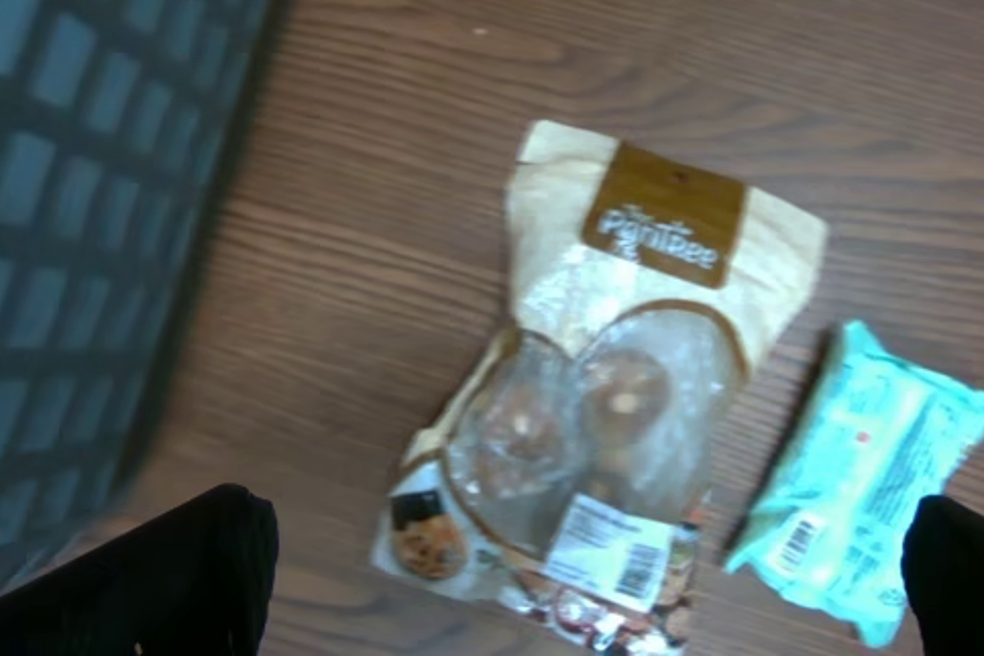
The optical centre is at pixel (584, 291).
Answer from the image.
What is the vector from the point where the gripper's fingertips close together to the teal packet? Camera axes: x right, y down, z forward. Unit: inches. Answer: (5.5, 0.9, 7.8)
Where does the Pantree pouch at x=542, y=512 lie, in inches, relative to the point between the gripper's closed fingertips? Use camera axes x right, y down, z forward. Answer: (-0.6, 2.4, 7.4)
the fingertips are the origin. camera axes are x right, y down, z forward. where is the barcode strip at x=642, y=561, in inches? Answer: (1.0, 3.2, 7.2)
